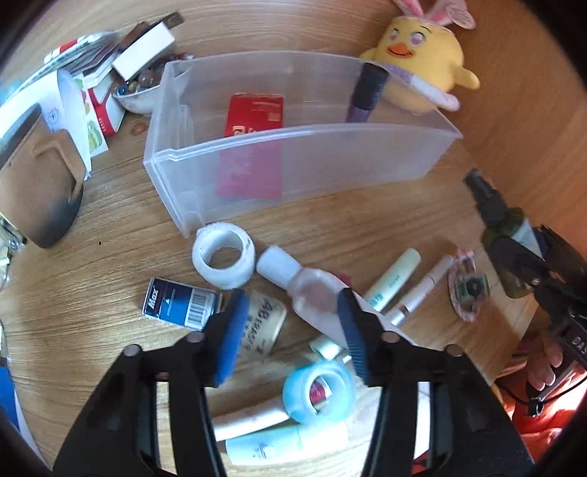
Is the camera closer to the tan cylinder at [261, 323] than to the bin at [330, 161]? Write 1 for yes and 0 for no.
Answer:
1
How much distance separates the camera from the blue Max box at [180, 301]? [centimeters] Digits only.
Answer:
12.5
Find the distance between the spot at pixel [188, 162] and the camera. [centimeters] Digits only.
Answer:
9.7
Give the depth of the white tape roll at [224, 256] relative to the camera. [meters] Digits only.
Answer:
0.152
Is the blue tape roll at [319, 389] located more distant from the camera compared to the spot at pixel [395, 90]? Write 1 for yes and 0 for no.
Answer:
0
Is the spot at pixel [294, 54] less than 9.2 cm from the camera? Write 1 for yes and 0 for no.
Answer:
0
